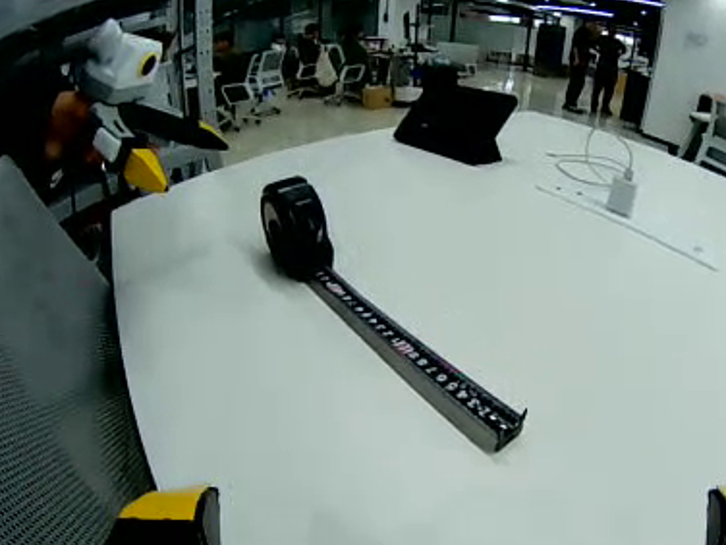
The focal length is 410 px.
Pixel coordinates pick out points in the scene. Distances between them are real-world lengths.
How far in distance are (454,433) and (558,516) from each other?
0.275 ft

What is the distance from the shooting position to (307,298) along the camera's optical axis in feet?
1.212

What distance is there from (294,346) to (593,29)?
6608mm

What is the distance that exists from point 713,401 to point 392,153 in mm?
644

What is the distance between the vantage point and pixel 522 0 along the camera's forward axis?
5364mm

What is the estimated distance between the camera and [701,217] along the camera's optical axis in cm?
50.1

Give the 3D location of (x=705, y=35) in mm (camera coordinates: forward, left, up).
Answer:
(3304, -4224, 3352)

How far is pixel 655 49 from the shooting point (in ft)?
13.118

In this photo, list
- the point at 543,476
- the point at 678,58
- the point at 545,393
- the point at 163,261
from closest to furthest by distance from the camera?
the point at 543,476 < the point at 545,393 < the point at 163,261 < the point at 678,58

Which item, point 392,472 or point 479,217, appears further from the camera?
point 479,217

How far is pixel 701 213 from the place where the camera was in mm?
515

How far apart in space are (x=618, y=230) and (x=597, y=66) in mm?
5964

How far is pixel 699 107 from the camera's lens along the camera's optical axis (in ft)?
12.308

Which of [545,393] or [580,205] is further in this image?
[580,205]

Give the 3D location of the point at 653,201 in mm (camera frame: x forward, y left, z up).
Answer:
(543, -467, 127)

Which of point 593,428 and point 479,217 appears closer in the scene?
point 593,428

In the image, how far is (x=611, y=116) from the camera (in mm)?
4877

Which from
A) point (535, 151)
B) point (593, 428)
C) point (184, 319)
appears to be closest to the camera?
point (593, 428)

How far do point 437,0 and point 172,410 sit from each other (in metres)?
7.099

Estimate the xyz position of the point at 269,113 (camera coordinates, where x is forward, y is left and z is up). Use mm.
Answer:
(4988, 1287, 2055)

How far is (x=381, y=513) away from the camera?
0.645 ft

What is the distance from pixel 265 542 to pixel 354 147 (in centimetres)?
71.0

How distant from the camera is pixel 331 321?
0.339 metres
